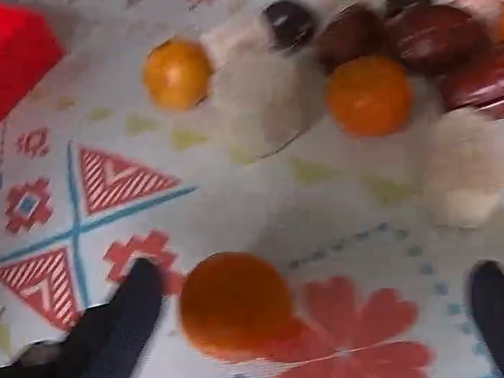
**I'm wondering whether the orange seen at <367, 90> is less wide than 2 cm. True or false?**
false

